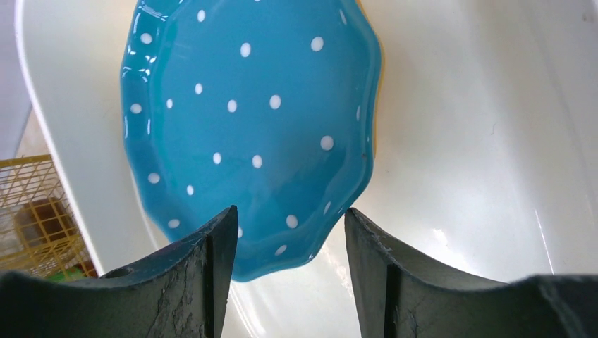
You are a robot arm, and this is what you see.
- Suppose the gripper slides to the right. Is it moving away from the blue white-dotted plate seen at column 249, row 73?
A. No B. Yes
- B.
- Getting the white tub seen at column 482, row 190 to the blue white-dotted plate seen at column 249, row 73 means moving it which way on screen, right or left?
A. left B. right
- A.
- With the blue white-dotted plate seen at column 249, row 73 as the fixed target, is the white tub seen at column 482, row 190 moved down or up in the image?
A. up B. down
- A.
